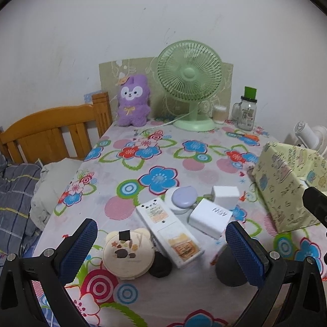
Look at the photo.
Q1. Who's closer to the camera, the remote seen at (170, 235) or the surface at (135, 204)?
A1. The remote seen at (170, 235) is nearer.

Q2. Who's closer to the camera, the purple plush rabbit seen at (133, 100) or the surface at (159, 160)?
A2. The surface at (159, 160) is nearer.

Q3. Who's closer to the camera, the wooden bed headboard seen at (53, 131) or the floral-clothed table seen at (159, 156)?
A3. The floral-clothed table is nearer.

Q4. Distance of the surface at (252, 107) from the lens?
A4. 0.525 meters or so.

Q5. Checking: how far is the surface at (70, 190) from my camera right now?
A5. About 0.293 meters from the camera.

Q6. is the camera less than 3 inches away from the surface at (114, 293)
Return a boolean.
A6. False

